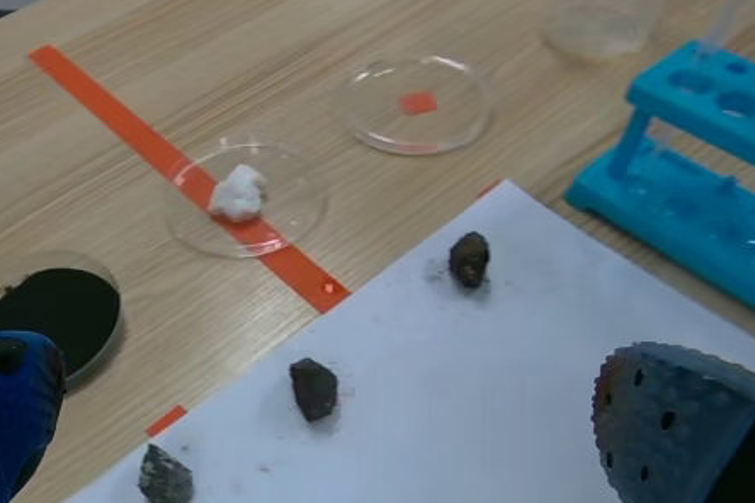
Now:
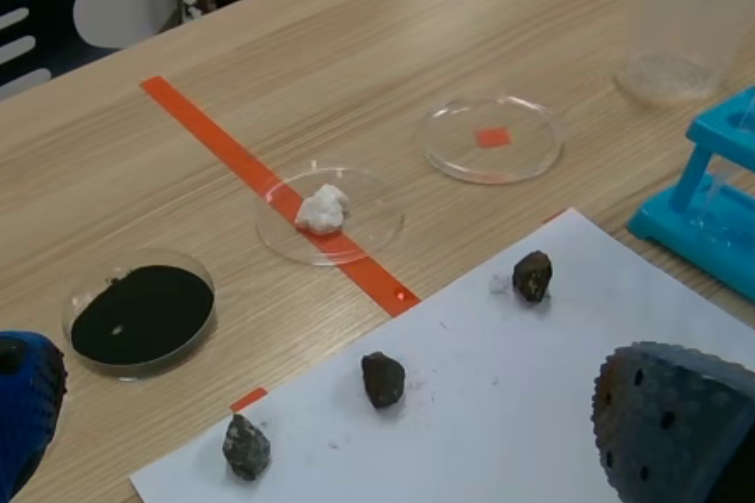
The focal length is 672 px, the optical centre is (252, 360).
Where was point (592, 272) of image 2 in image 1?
[531, 251]
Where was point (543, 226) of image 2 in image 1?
[477, 202]
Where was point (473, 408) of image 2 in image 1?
[413, 414]
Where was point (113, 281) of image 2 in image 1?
[6, 289]
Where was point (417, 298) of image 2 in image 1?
[346, 290]
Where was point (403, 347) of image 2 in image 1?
[335, 348]
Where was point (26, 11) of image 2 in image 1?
out of view
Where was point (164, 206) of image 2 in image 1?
[61, 198]
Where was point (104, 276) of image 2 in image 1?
out of view
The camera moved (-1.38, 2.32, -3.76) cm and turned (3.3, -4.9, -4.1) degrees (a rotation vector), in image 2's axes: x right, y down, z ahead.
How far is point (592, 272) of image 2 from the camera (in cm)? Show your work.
In image 1: (531, 251)
Lens distortion: small
Without the rotation = (531, 251) rotated by (-3.3, 4.9, 4.1) degrees = (605, 310)
Shift in y = 310 − 272 = 38 px
Pixels from centre = 310 − 360 = -50 px
Depth = (focal length × move down − pixels from centre × move ahead) / shift = (672 × 2.32 − (-50) × (-3.76)) / 38 = (1559.04 − 188) / 38 = 1371.04 / 38 = 36.1 cm
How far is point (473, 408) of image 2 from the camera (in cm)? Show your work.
In image 1: (413, 414)
Lens distortion: small
Without the rotation = (413, 414) rotated by (-3.3, 4.9, 4.1) degrees = (471, 469)
Shift in y = 469 − 408 = 61 px
Pixels from centre = 469 − 360 = 109 px
Depth = (focal length × move down − pixels from centre × move ahead) / shift = (672 × 2.32 − 109 × (-3.76)) / 61 = (1559.04 − (-409.84)) / 61 = 1968.88 / 61 = 32.3 cm
